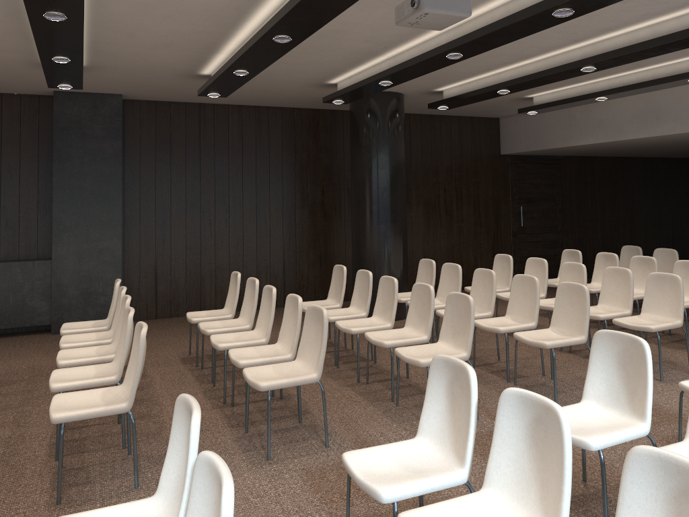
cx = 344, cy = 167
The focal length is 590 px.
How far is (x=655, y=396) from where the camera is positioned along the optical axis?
4854mm

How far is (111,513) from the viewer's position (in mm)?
2279

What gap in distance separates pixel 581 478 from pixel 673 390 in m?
2.07

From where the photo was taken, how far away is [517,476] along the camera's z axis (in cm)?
231

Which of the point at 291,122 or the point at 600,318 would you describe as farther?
the point at 291,122

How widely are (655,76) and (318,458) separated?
5781 millimetres

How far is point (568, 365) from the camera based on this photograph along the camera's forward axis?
19.0ft

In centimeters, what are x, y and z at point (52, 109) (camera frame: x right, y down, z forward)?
(-399, -79, 805)

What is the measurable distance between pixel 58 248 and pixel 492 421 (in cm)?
586

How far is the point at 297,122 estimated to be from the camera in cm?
949

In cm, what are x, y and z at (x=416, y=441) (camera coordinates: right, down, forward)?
(35, 135, 290)

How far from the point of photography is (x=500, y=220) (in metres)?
11.0

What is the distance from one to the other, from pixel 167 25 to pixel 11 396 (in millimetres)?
3497

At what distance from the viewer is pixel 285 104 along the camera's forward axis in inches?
361

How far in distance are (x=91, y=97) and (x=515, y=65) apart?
546 centimetres

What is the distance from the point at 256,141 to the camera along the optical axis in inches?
362

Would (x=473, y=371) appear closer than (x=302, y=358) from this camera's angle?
Yes

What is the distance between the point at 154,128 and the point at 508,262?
532cm

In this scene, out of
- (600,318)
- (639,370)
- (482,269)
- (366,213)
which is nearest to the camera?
(639,370)

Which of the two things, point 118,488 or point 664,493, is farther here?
point 118,488

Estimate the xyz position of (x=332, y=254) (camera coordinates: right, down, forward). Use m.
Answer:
(-0.20, 1.42, 9.60)

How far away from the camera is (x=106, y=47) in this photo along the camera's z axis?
563cm

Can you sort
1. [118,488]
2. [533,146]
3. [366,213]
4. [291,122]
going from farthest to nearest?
1. [533,146]
2. [291,122]
3. [366,213]
4. [118,488]
